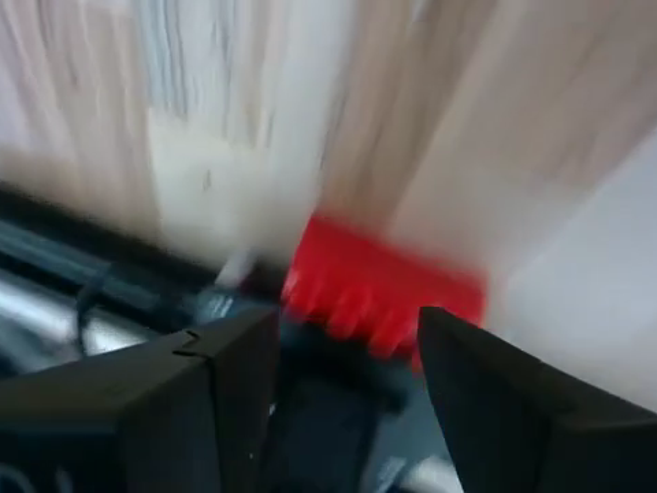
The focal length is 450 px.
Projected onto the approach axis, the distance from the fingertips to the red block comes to 2.9 centimeters.
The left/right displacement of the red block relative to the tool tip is 1.2 centimeters to the right.
